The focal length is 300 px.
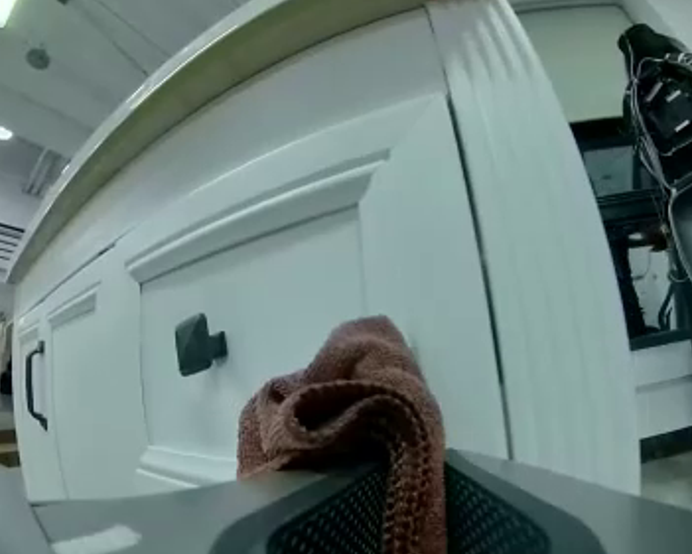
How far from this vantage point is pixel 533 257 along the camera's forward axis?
0.334 ft

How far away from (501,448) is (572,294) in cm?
6.8

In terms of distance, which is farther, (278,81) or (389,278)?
(278,81)

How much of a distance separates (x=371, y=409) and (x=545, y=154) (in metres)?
0.13

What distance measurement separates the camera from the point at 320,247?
156 mm

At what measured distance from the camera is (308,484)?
0.256ft

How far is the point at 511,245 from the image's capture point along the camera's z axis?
107mm

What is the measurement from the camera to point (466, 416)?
103 mm

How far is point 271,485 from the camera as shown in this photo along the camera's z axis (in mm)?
77

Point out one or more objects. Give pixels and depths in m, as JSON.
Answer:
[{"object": "cloth", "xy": [411, 489], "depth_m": 0.083}]

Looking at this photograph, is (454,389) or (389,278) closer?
(454,389)

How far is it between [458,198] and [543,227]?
0.04 m

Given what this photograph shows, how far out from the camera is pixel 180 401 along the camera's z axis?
0.630 ft

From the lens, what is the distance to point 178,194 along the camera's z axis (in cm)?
22.8

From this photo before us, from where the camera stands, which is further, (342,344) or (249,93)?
(249,93)

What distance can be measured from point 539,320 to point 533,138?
82 mm

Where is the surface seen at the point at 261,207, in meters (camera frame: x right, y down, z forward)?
(-0.049, -0.039, 0.173)

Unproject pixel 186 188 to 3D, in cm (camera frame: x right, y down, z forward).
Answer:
(-12.3, -6.7, 22.4)
